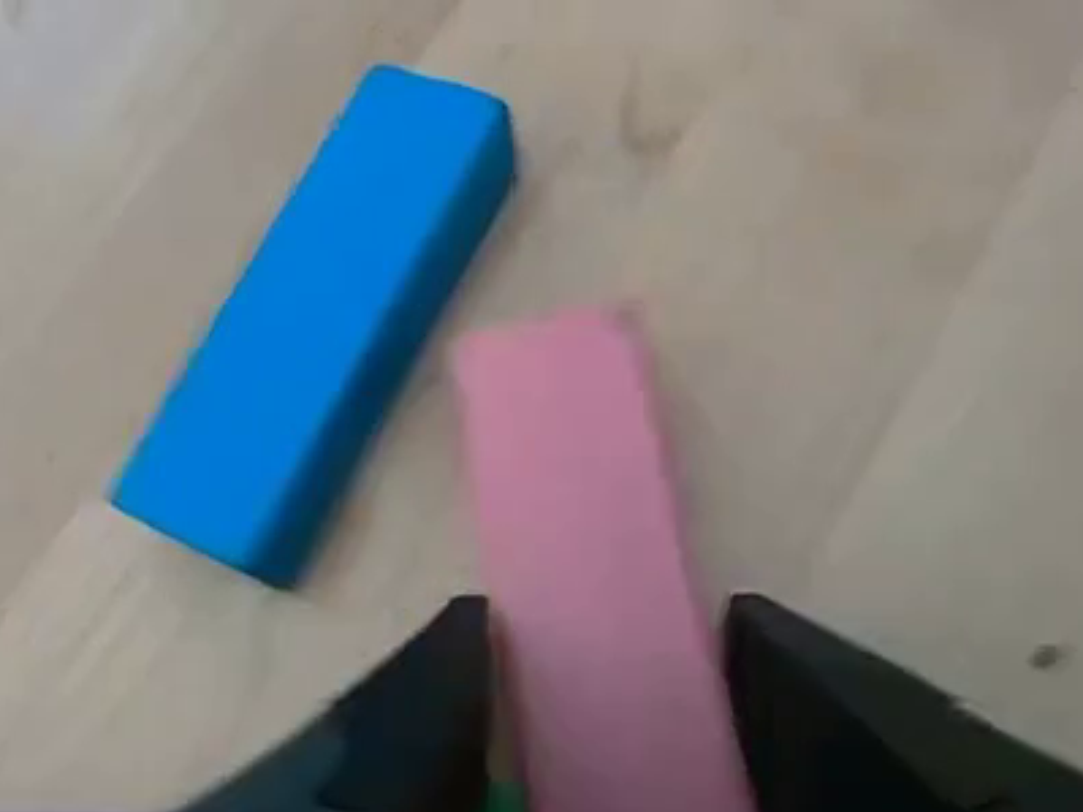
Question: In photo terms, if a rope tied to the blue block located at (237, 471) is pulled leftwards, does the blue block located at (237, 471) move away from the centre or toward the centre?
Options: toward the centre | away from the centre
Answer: away from the centre

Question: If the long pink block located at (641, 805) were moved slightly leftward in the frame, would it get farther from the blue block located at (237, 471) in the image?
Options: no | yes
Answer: no

